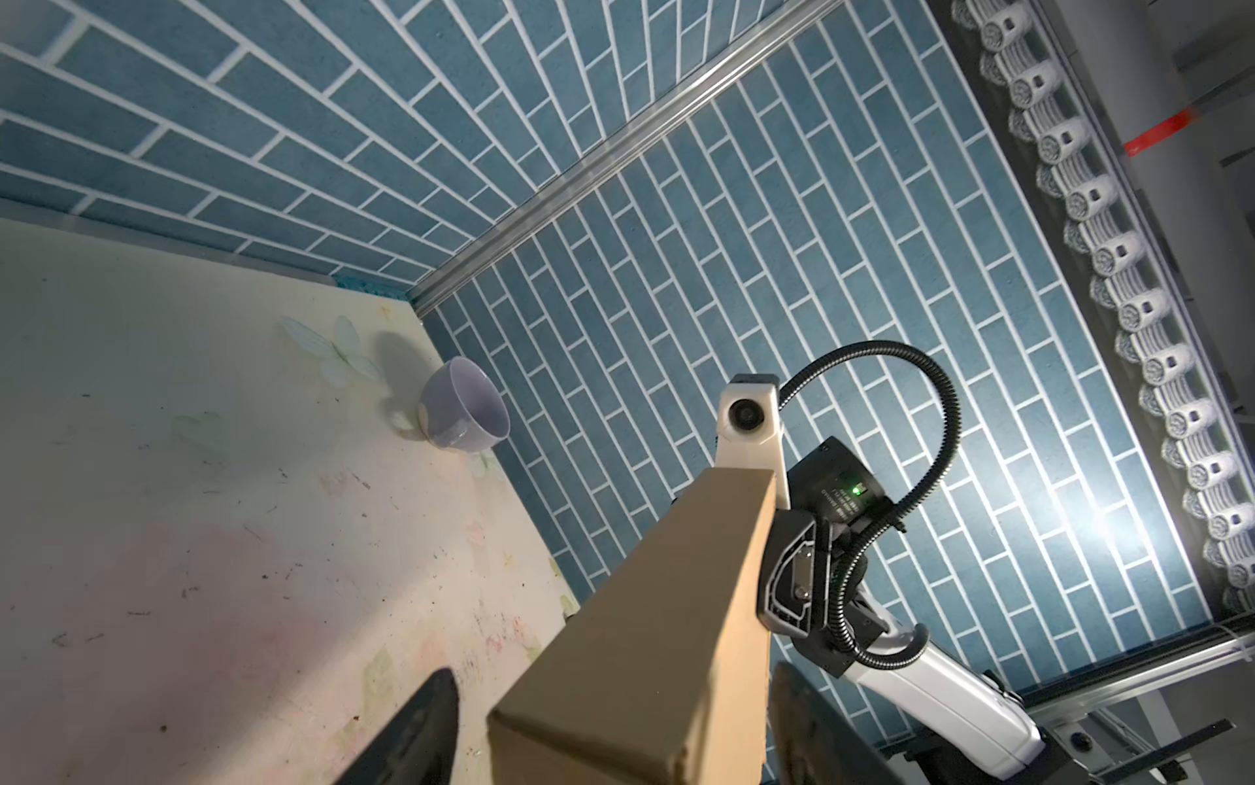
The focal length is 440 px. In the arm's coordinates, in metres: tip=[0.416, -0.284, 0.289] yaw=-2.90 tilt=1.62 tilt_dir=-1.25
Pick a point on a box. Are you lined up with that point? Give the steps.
Box: at (646, 646)
Where the gripper would land if it went straight down: (606, 684)
Error right in the picture ≈ 0.008 m
Error up in the picture ≈ 0.013 m
Picture right, in the arm's axes = (cos(yaw), sin(yaw)) = (cos(-2.90), sin(-2.90)) = (-0.971, -0.239)
Picture up, in the arm's axes = (-sin(yaw), cos(yaw)) = (0.239, -0.971)
Move = error right * picture right + error up * picture up = 0.008 * (-0.971, -0.239) + 0.013 * (0.239, -0.971) = (-0.005, -0.015) m
Goal = tip + move = (0.416, -0.284) + (-0.005, -0.015) = (0.411, -0.299) m
Distance to move = sqrt((-0.005)^2 + (-0.015)^2) = 0.016 m
Lined up (within 0.02 m)? 0.016 < 0.02, so yes
